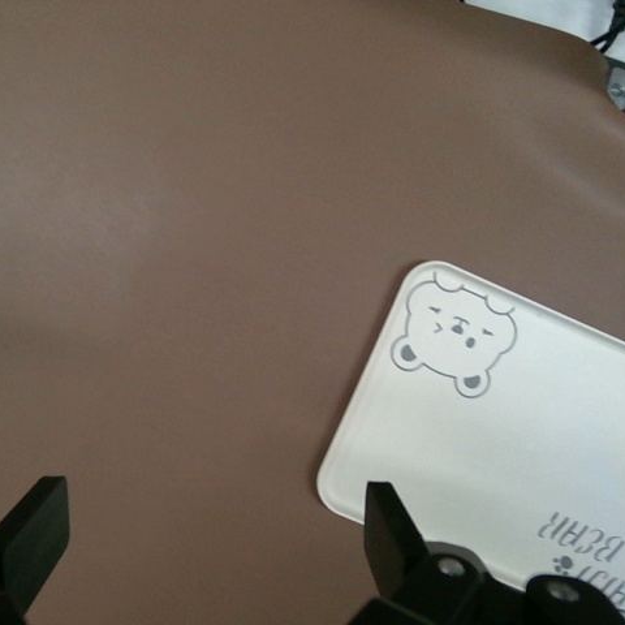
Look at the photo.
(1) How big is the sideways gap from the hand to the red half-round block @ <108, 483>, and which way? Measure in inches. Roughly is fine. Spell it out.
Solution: Not in frame.
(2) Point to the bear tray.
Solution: <505, 417>
